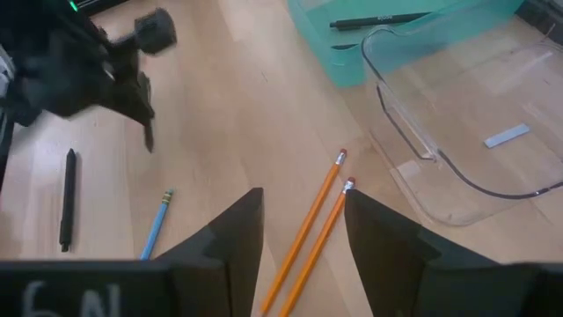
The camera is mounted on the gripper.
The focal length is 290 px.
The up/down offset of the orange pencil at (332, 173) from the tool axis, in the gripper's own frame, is 2.4 in down.
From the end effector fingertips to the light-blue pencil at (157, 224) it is 9.9 in.
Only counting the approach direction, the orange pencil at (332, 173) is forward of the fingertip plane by 6.9 in.
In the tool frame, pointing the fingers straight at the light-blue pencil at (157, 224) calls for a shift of 5.7 in left and 4.7 in down.
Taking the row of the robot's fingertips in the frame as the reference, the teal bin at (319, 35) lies above it.
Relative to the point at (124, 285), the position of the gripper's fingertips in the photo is higher.
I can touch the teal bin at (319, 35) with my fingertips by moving 1.4 in right, 2.9 in up and 10.4 in forward.
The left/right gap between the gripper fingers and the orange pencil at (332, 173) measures 1.7 in right.
